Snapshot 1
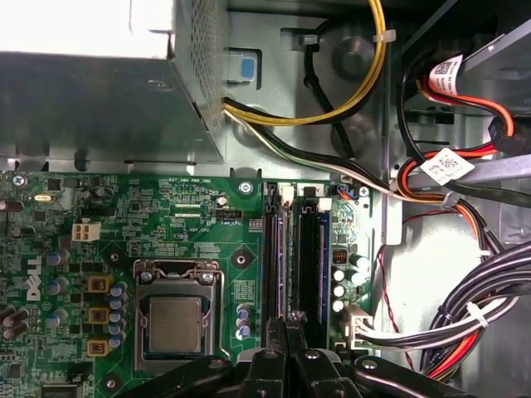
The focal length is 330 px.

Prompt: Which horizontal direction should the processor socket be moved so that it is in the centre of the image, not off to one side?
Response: right

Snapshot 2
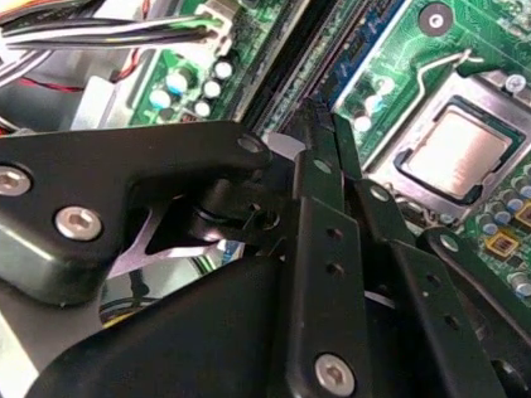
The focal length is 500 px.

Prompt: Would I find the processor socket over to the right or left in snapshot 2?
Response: right

